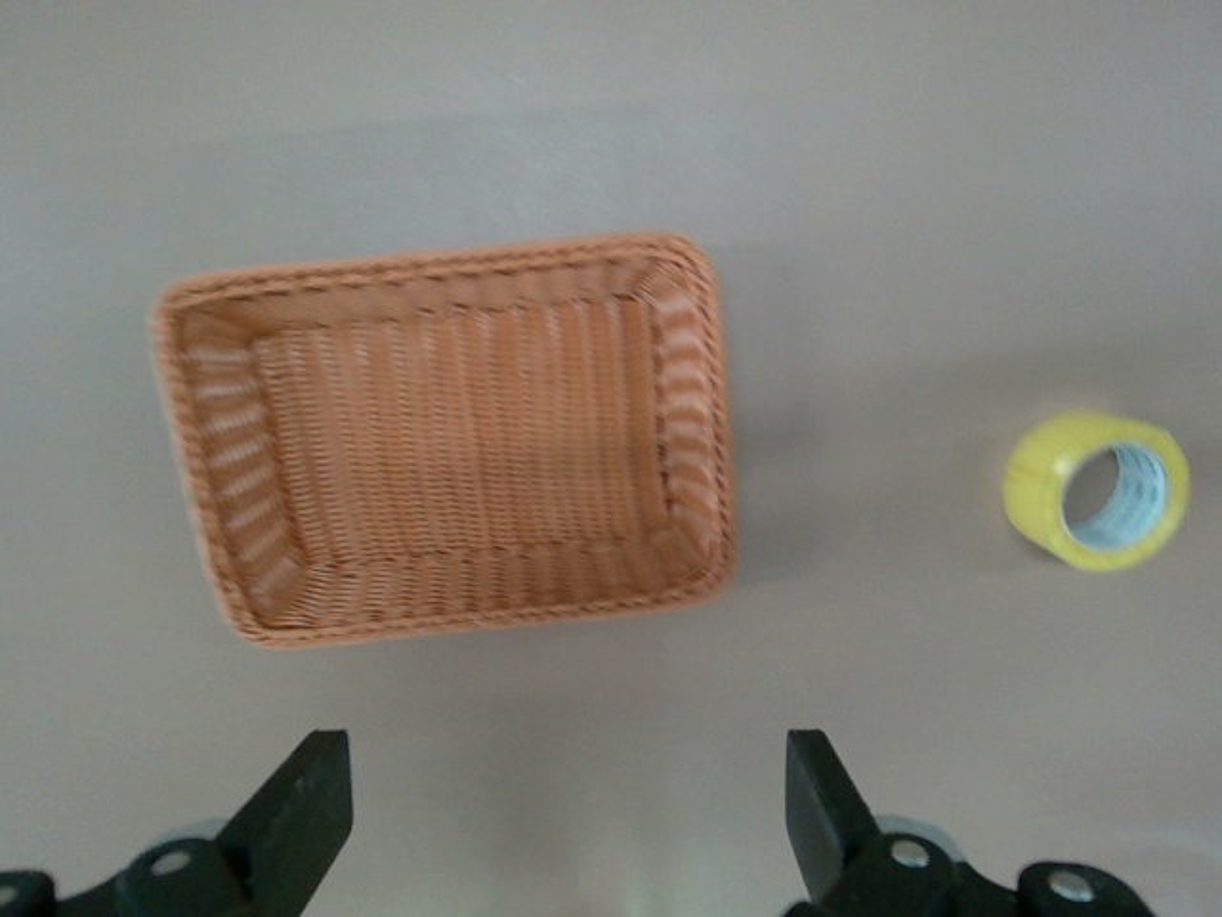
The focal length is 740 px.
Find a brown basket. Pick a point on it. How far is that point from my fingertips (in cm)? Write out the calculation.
Where the fingertips would meet: pixel (570, 746), depth ≈ 16.4 cm
Brown basket: pixel (440, 268), depth ≈ 44.2 cm
Forward = object depth − fingertip depth = 44.2 − 16.4 = 27.8 cm
Right of the fingertips ≈ -9.5 cm
Down from the fingertips ≈ -18.1 cm
Total distance = √(forward² + right² + down²) = √(27.8² + (-9.5)² + (-18.1)²) = 34.5 cm
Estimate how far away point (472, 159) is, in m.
0.483
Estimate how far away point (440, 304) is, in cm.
48.4
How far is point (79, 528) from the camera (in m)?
0.525
